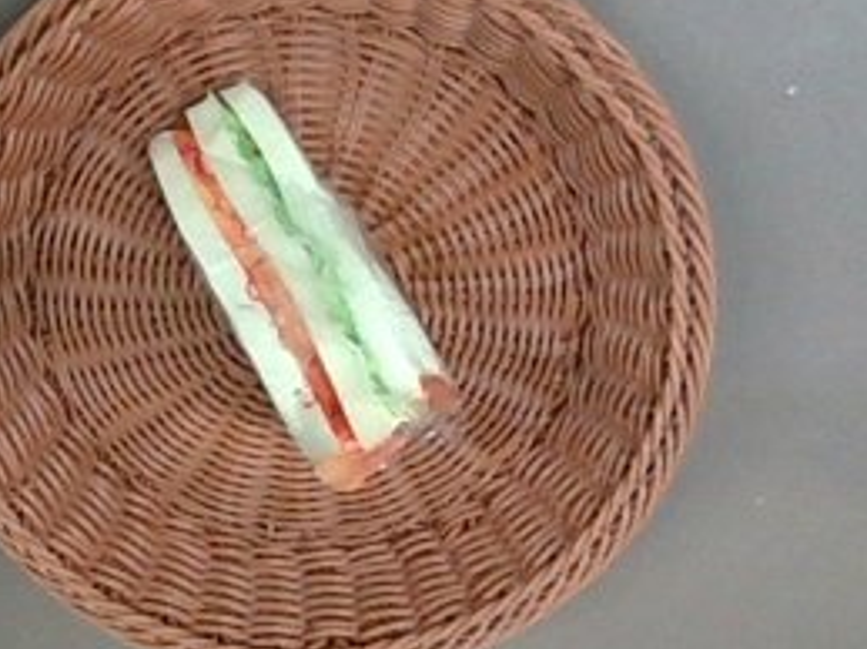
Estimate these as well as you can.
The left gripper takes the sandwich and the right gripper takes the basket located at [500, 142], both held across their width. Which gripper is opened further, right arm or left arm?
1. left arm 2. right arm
2.
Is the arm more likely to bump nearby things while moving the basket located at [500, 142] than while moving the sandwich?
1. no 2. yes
2.
